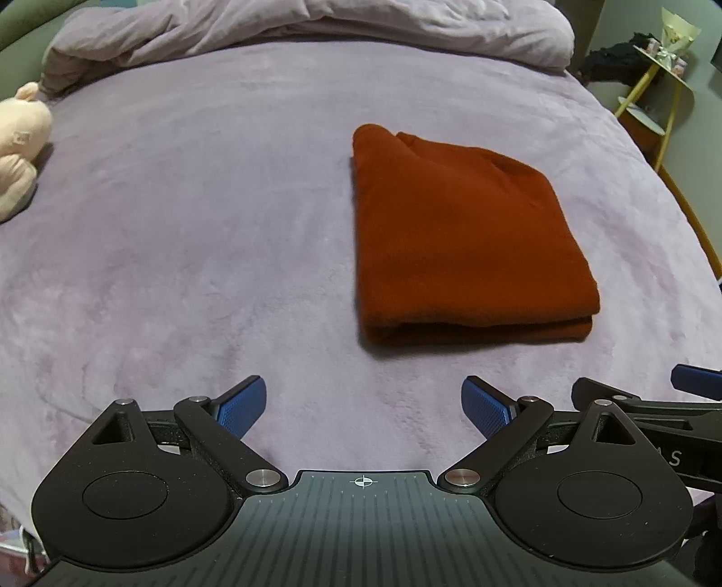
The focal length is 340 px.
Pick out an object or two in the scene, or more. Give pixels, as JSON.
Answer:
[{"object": "plush toy", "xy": [20, 149]}]

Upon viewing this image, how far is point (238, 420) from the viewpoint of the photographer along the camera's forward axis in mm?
107

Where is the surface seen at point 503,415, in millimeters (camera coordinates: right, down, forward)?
(45, 37, 98)

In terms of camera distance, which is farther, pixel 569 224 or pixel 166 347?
pixel 569 224

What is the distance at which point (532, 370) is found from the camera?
252 mm

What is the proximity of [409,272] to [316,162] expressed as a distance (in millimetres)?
217

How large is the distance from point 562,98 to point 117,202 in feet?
2.888

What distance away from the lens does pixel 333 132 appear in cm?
41.6

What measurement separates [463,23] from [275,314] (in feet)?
2.842

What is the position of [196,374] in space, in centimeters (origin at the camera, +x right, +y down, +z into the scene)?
(-13.1, 5.9, 23.9)

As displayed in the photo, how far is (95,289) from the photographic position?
0.271 meters

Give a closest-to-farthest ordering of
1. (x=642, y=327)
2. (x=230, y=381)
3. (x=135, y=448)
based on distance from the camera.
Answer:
(x=135, y=448), (x=230, y=381), (x=642, y=327)

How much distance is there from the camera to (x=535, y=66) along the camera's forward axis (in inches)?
27.17

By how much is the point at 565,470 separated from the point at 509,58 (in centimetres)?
99.4

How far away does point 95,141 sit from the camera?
415 millimetres

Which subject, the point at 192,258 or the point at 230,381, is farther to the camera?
the point at 192,258

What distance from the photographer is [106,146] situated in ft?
1.327

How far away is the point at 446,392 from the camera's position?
9.52 inches
